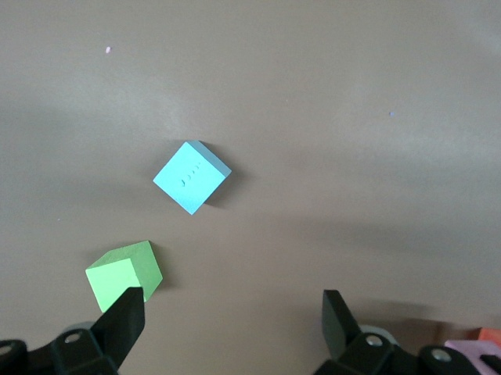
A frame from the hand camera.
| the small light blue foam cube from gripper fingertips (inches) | 7.9 |
